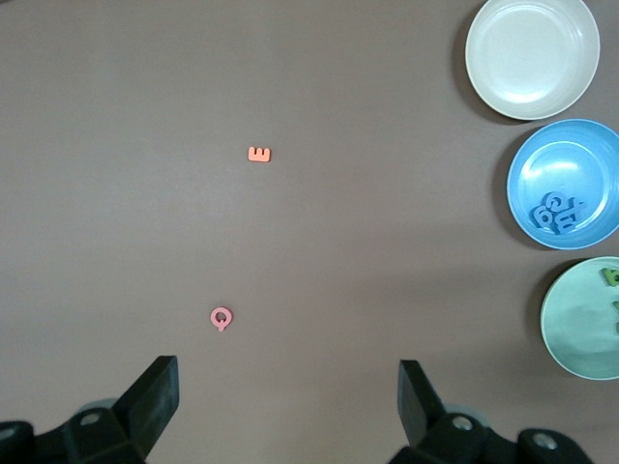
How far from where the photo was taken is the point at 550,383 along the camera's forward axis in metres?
0.617

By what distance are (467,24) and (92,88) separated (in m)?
0.588

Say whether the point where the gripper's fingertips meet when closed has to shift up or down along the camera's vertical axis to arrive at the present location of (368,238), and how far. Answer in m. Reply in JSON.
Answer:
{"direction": "up", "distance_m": 0.059}

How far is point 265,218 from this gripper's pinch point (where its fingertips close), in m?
0.443

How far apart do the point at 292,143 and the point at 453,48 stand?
28.8 cm

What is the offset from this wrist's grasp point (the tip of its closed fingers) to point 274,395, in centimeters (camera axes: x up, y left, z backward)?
(-20.2, 5.3, -45.3)

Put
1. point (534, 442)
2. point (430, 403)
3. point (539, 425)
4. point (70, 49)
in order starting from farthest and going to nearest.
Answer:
point (539, 425) > point (70, 49) > point (430, 403) > point (534, 442)

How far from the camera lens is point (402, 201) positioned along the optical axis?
592 mm

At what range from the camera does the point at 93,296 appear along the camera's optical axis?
0.603 m

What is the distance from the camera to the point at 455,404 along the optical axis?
0.619m

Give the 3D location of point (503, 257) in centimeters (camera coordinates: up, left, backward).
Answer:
(-3.5, -30.7, -60.0)

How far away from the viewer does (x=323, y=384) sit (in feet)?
2.022

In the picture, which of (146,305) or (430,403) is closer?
(430,403)

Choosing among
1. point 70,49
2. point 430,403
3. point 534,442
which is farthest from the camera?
point 70,49

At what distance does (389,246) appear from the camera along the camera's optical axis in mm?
598

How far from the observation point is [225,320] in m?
0.605

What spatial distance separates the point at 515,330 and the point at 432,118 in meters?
0.369

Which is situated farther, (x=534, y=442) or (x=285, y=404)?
(x=285, y=404)

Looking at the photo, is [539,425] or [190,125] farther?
[539,425]

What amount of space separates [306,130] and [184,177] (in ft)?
0.672

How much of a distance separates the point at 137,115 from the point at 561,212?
0.679 metres

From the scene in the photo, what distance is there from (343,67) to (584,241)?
0.460m

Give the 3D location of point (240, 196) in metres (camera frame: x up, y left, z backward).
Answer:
(0.062, 0.114, -0.590)

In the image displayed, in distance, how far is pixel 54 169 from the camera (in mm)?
586

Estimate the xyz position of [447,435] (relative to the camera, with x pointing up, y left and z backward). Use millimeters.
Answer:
(-54, -36, -100)

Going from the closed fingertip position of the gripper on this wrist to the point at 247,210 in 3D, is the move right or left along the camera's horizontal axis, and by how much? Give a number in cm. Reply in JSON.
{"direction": "left", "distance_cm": 9.3}

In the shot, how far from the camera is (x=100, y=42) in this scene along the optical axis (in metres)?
0.571
